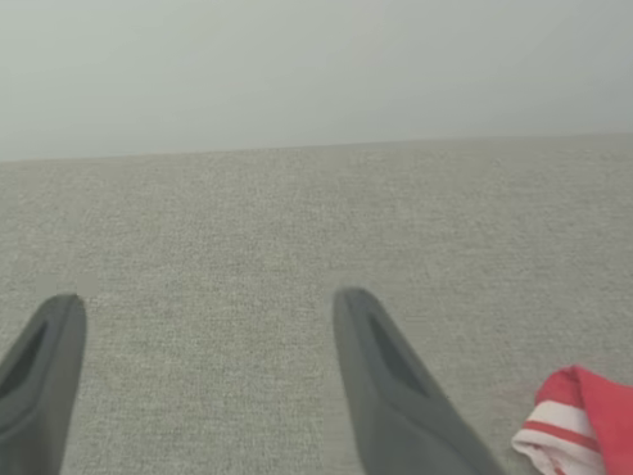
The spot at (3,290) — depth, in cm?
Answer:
30.3 cm
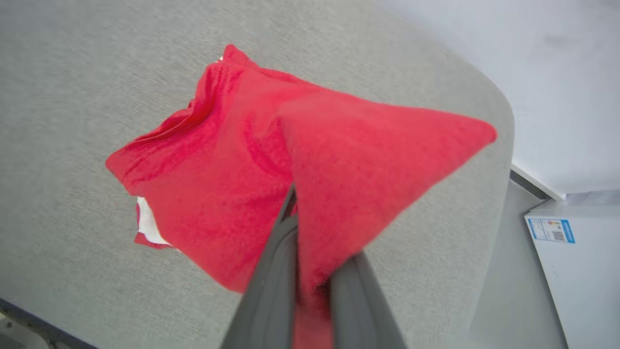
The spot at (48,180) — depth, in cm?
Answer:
20.2 cm
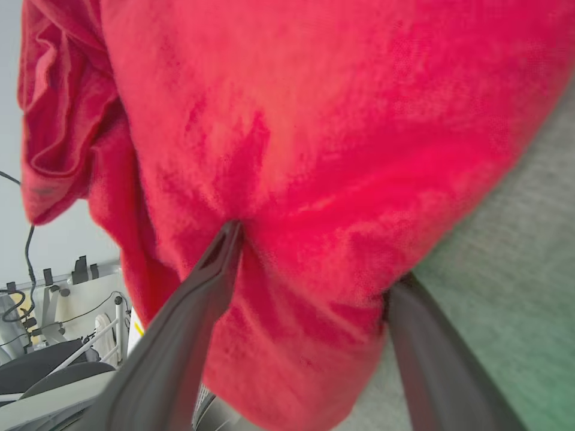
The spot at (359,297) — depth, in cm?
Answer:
8.3 cm
